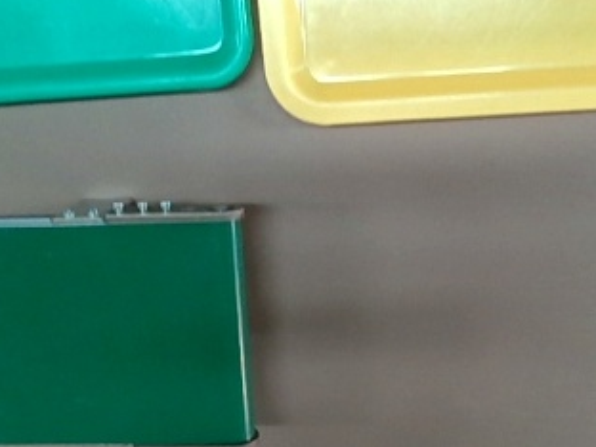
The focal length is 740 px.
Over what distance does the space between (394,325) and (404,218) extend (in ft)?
0.257

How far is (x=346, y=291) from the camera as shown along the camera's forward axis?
1.713 ft

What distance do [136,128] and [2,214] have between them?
4.59 inches

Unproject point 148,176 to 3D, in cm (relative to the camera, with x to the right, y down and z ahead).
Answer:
(-10.2, -3.1, 51.6)

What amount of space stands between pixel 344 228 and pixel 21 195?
0.226m

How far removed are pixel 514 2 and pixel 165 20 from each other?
221 mm

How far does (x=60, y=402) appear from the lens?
480 mm

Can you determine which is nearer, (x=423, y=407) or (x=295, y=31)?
(x=295, y=31)

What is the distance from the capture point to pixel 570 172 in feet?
1.609

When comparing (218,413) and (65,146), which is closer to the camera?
(218,413)

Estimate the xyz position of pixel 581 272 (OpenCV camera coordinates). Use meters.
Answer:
(0.197, 0.034, 0.504)

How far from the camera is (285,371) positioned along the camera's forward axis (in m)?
0.540

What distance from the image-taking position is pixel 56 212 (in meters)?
0.527

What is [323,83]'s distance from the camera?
1.586 ft

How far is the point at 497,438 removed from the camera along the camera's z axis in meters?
0.538

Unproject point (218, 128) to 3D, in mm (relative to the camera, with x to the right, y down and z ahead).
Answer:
(-52, -62, 505)

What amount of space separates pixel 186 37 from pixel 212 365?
21.2 cm

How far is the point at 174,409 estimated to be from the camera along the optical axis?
0.476 meters

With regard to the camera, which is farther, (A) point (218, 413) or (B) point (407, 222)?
(B) point (407, 222)

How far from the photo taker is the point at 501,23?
0.473 m

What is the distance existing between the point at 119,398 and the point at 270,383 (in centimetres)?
11.6
